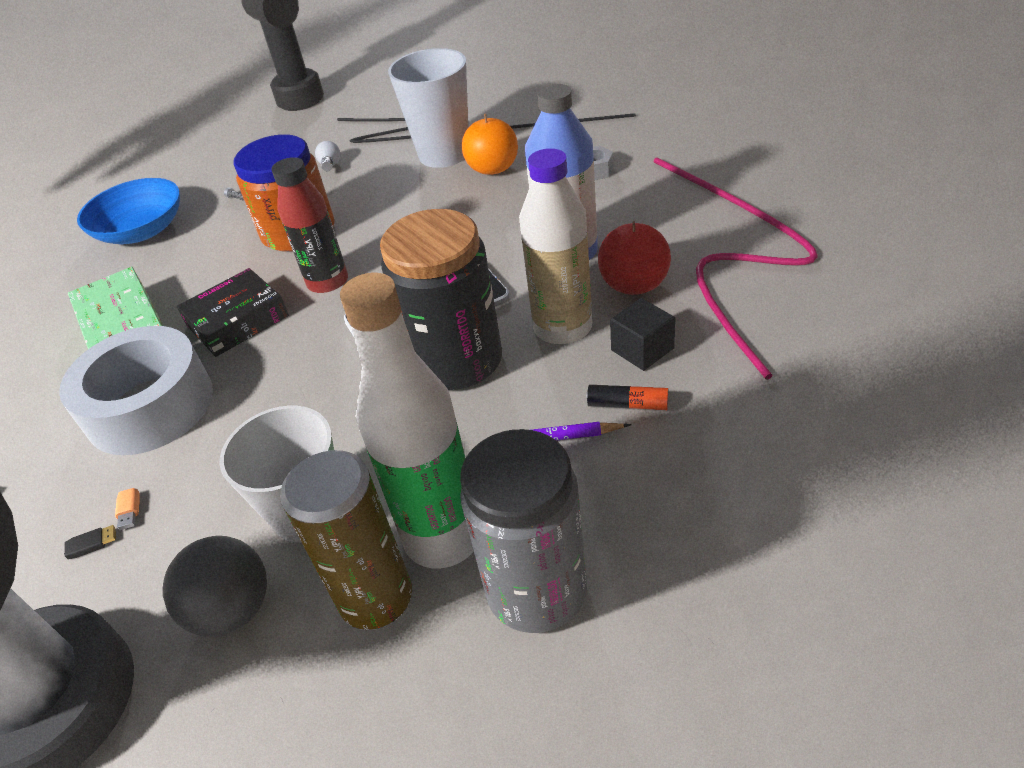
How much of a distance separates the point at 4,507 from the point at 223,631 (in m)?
0.16

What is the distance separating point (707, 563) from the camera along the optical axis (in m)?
0.55

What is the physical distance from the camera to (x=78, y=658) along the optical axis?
1.700ft

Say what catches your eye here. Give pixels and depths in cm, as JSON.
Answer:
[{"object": "bottle", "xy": [308, 227], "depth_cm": 76.9}, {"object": "jar", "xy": [525, 528], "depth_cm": 44.9}]

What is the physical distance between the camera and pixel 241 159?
2.737ft

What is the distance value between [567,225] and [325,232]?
0.878 ft

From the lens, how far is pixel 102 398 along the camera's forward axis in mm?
723

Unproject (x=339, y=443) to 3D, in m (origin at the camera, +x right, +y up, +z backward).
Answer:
(-0.145, -0.050, -0.673)

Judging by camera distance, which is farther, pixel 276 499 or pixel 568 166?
pixel 568 166

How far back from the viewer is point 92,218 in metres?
0.94

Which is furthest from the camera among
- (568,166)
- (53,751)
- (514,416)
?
(568,166)

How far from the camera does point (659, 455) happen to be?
24.59 inches

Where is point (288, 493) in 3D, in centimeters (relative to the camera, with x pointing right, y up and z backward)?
(-13.0, -6.4, -46.6)

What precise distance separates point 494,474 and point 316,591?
198 mm

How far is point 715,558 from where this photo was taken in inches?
21.87

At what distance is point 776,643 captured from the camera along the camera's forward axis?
19.99 inches

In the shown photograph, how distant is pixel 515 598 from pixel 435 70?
69.5 cm

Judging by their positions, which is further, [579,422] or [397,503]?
[579,422]
